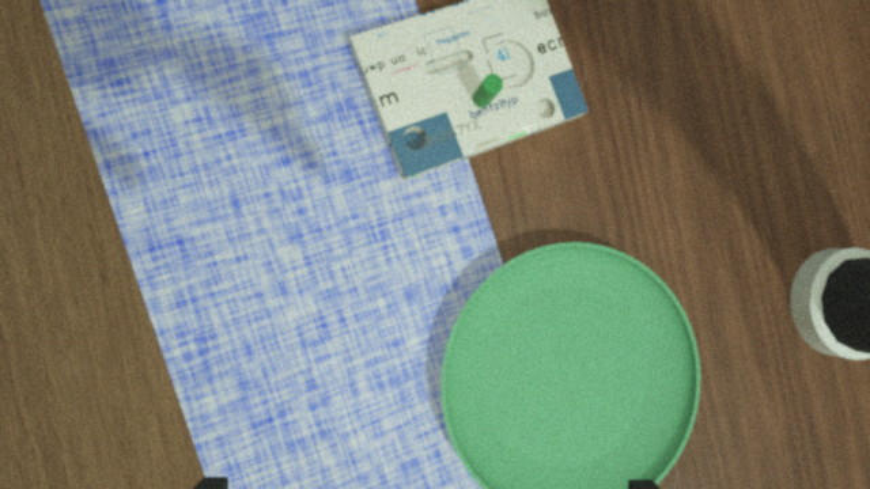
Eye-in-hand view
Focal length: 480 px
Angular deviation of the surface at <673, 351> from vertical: 65 degrees
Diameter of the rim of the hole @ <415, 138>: 1.7cm
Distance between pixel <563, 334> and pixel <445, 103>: 19.0cm
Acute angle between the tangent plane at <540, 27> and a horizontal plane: 0 degrees
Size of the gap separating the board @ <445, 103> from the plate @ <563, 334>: 7.9cm
